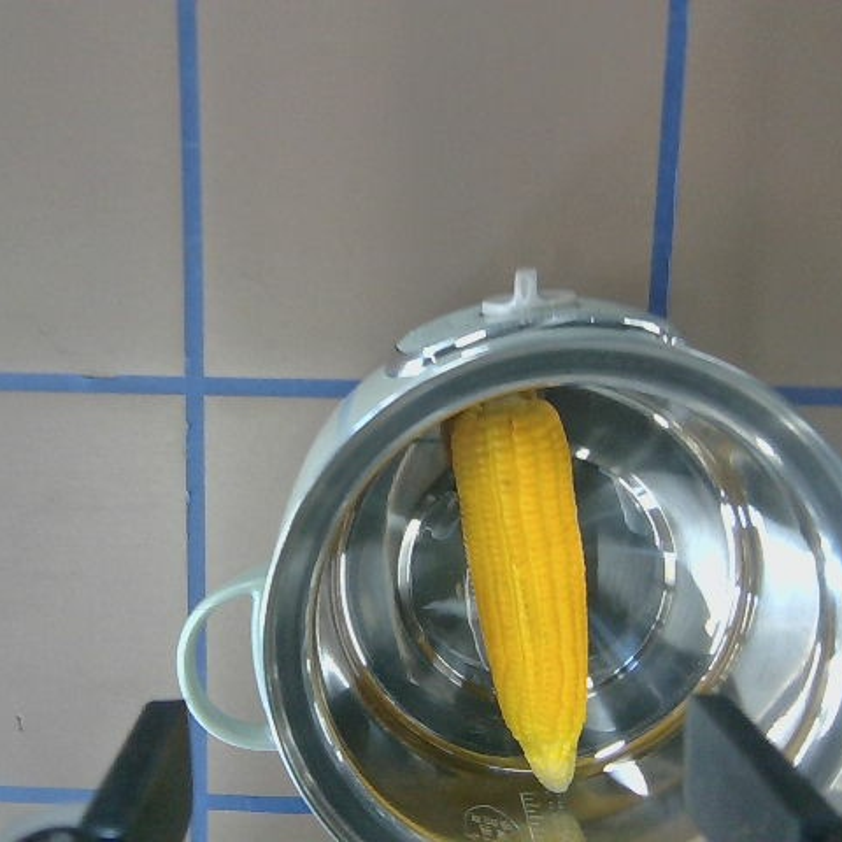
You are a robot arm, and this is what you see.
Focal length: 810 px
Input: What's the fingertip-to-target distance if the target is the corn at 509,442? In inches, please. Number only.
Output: 7.1
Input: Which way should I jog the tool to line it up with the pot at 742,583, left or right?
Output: right
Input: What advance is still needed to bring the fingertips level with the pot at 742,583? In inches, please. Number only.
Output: 8.1
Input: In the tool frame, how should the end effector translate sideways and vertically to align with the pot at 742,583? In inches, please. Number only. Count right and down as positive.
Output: (6.2, 1.5)
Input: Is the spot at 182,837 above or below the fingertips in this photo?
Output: below
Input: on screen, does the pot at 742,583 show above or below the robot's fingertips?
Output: above
